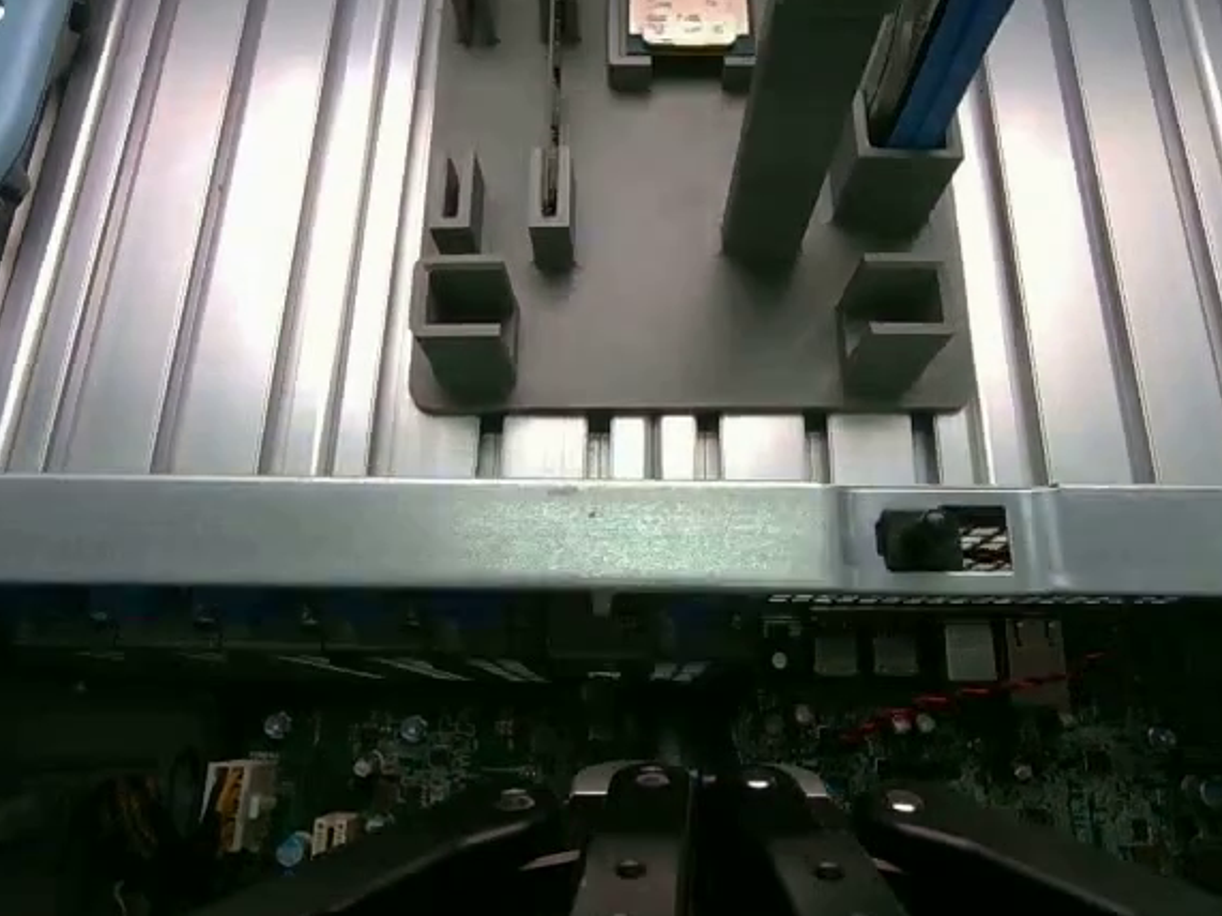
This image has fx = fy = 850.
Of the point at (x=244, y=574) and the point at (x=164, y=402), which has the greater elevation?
The point at (x=244, y=574).
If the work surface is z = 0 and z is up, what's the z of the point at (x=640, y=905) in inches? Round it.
Around 8 in.
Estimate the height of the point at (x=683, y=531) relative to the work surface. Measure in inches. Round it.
Around 7 in.
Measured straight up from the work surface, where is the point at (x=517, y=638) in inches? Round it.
Around 5 in.
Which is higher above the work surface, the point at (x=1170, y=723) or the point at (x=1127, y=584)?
The point at (x=1127, y=584).
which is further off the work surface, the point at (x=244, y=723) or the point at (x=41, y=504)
The point at (x=41, y=504).
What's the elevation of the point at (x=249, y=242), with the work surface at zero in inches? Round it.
Around 0 in.
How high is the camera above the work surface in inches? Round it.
Around 11 in.
